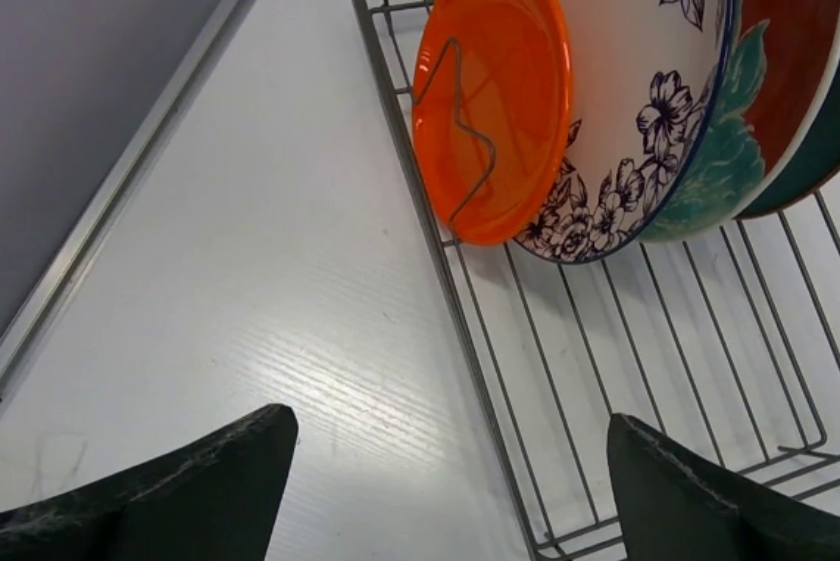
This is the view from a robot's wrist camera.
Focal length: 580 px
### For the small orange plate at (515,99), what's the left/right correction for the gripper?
0.027 metres to the right

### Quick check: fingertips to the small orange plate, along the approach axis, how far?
about 0.205 metres

